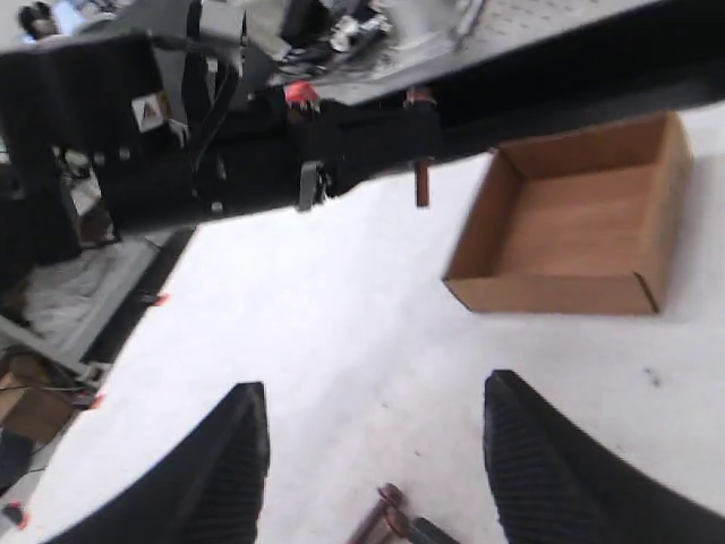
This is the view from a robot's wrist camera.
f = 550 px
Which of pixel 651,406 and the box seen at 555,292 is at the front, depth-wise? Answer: Pixel 651,406 sits closer.
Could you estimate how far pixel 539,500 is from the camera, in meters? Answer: 0.092 m, roughly.
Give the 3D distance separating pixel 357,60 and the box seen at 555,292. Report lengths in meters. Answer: Roughly 0.538 m.
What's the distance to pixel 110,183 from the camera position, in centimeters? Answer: Looks like 27.7 cm.
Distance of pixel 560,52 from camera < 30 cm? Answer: no
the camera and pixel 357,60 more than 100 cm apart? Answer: no
